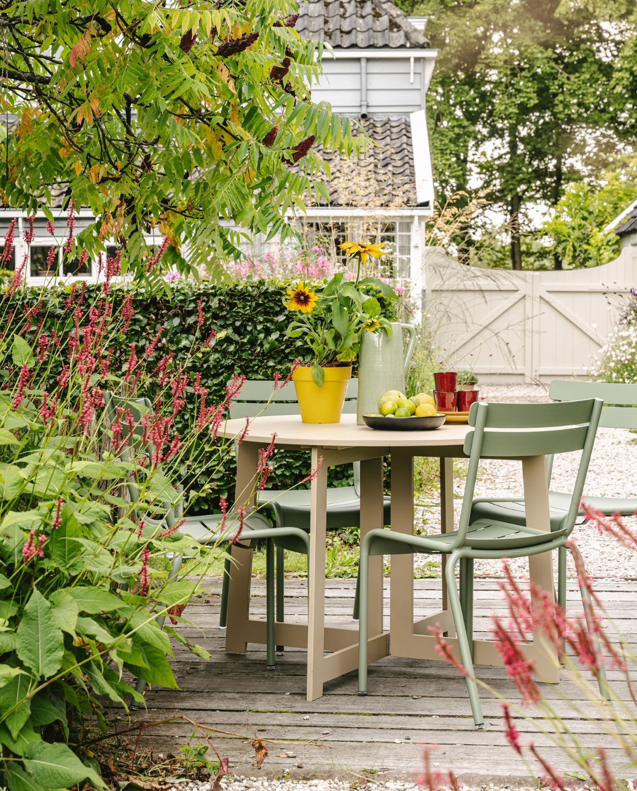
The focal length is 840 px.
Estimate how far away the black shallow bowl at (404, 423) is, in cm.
301.2
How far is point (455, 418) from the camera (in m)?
3.361
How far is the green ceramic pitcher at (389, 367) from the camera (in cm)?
318.4
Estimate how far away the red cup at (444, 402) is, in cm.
337.7
